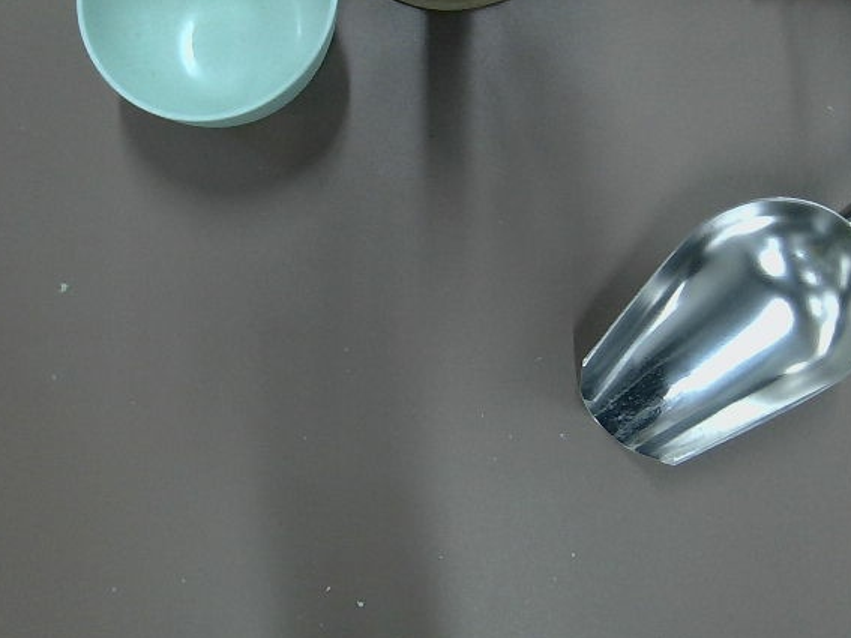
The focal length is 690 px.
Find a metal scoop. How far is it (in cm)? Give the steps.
Location: (728, 329)
Edges: (692, 231), (786, 410)
Size in the image = √((786 - 692)² + (410 - 231)²) = 202 px
True size ≈ 9.9 cm
Distance from the camera = focal length × true size / size in the image = 690 × 9.9 / 202 = 33.8 cm
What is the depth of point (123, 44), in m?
0.369
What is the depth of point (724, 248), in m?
0.345
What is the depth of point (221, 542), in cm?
38.7
